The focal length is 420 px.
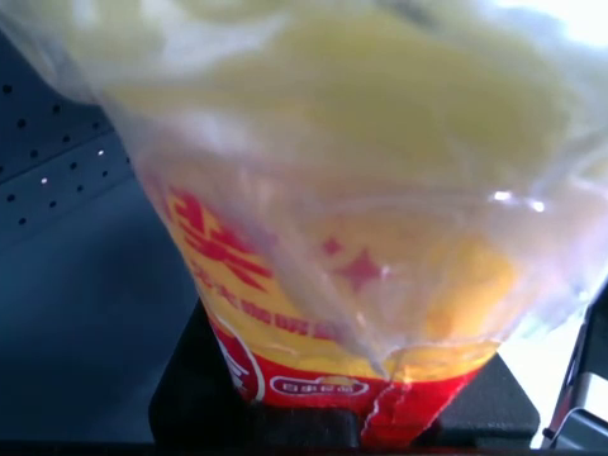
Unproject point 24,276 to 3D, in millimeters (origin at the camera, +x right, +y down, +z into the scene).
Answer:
(-200, 35, 285)

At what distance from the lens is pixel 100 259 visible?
31.0 cm

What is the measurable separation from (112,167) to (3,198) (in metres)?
0.091

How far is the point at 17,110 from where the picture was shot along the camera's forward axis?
0.845ft

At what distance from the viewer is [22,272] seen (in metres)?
0.287

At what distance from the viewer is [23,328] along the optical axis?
26.2cm

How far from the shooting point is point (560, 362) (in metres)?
0.533

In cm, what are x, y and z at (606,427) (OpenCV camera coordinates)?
(31.9, 21.1, 44.9)

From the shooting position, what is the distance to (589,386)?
1.562ft

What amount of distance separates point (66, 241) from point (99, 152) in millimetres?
77

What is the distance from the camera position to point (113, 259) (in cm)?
31.1

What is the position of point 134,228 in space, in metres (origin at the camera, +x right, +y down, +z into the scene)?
(-0.141, 0.001, 0.338)

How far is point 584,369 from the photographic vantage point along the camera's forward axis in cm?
49.4

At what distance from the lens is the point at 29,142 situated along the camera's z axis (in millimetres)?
276
